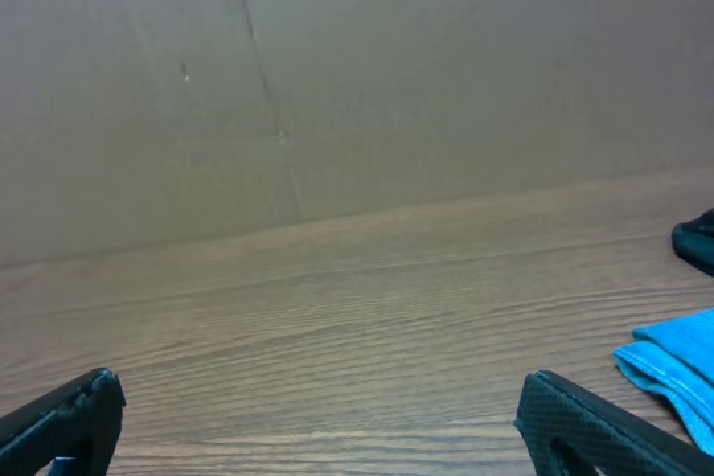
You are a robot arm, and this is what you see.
From the hand's current position, the denim near (684, 361) is to the right.
The forward offset of the denim near (684, 361) from the gripper's fingertips along the approach axis is 0.14 m.
